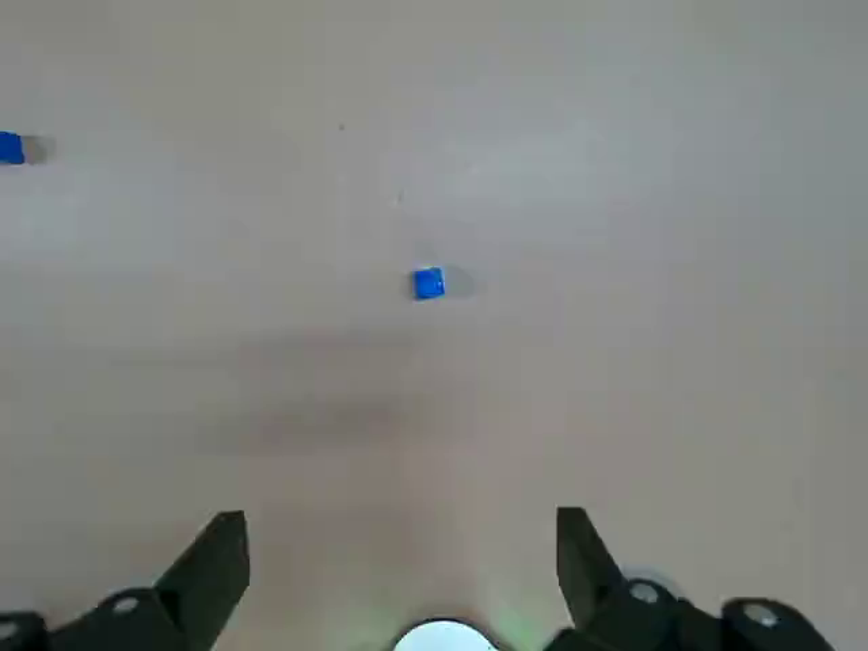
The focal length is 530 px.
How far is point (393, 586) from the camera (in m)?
0.696
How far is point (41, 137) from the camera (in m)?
0.604
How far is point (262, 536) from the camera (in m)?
0.677
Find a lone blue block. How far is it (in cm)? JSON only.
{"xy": [427, 282], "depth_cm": 59.1}
